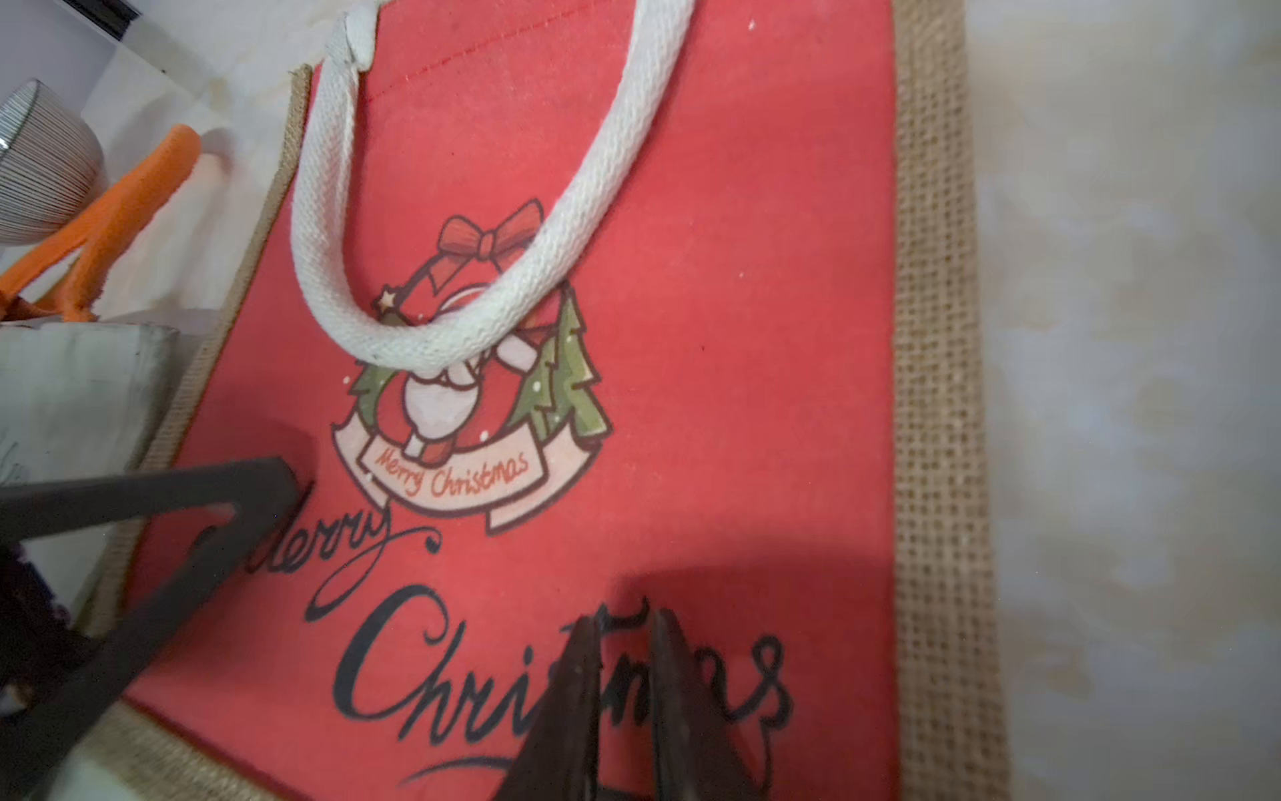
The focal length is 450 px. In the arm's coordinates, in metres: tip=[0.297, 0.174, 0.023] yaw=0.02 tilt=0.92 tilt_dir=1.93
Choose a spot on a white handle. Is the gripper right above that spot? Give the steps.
White handle: at (420, 348)
Spot straight below the gripper: (633, 639)
Error right in the image: about -0.063 m
Error up in the image: about 0.070 m
Image right, in the arm's axes = (cos(yaw), sin(yaw)) = (cos(0.02), sin(0.02)) = (1.000, 0.020)
Image up, in the arm's axes = (-sin(yaw), cos(yaw)) = (-0.020, 1.000)
Move = error right * image right + error up * image up = -0.063 * (1.000, 0.020) + 0.070 * (-0.020, 1.000) = (-0.064, 0.069) m
New position = tip + move = (0.297, 0.174) + (-0.064, 0.069) = (0.233, 0.243) m
Distance to move = sqrt((-0.064)^2 + 0.069^2) = 0.094 m
Lined up (within 0.02 m)? 0.094 >= 0.02, so no
